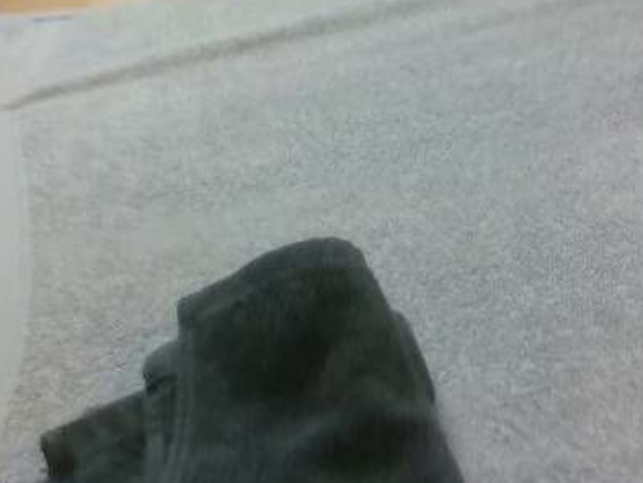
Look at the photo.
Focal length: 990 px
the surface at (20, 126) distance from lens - 25 in
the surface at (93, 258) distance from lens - 22 in
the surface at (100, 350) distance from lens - 20 in
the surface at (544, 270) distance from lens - 19 in
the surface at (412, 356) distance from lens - 17 in
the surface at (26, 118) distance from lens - 26 in
